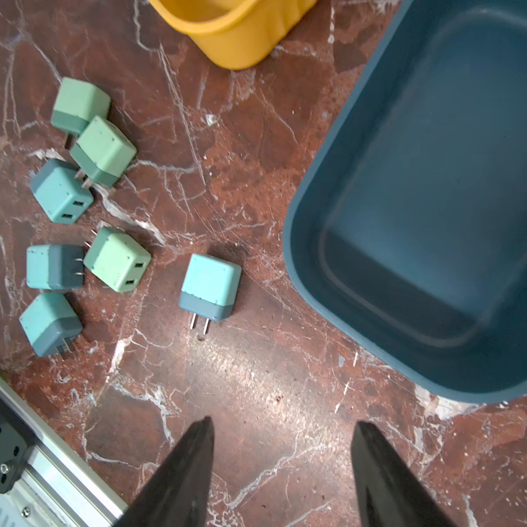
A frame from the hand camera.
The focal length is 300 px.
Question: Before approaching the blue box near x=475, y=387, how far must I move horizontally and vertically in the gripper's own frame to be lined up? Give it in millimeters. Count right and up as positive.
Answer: [+107, -42]

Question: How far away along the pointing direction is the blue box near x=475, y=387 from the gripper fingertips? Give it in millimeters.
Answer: 57

